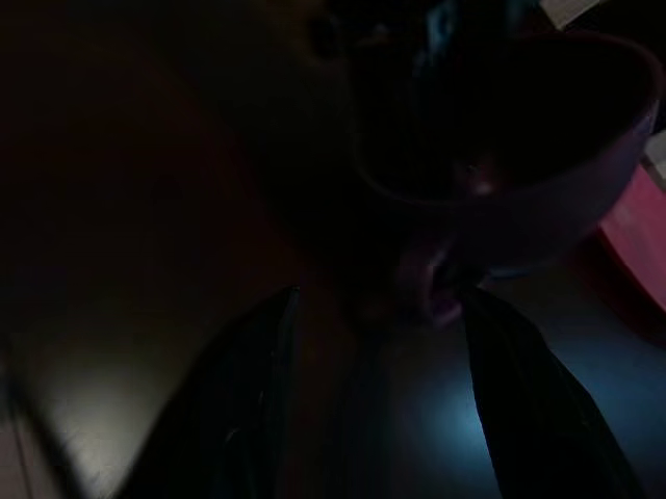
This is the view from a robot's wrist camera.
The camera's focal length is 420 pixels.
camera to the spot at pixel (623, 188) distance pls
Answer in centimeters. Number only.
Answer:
10.6
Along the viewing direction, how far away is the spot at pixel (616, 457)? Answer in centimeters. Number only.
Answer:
6.1
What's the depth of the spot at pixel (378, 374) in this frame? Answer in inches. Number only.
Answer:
5.1
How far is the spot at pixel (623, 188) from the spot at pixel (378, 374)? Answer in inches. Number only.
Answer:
3.3
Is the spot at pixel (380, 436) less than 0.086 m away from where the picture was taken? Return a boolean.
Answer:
False
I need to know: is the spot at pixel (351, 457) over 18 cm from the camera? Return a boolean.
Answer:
False
